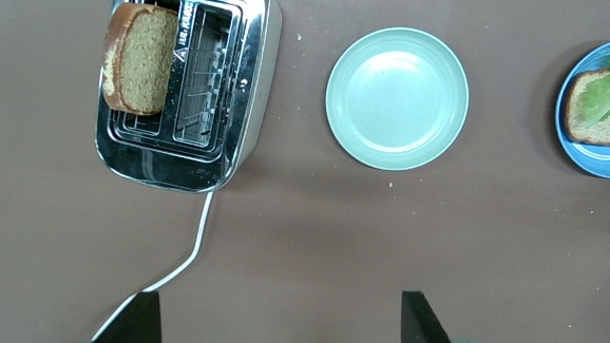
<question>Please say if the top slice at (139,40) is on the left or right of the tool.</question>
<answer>Left, as far as I can tell.</answer>
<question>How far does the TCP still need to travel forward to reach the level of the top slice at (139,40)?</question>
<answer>Close to 22.0 centimetres.</answer>
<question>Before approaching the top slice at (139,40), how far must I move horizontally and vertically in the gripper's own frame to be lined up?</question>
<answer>Shift 14.4 centimetres left and 13.9 centimetres up.</answer>
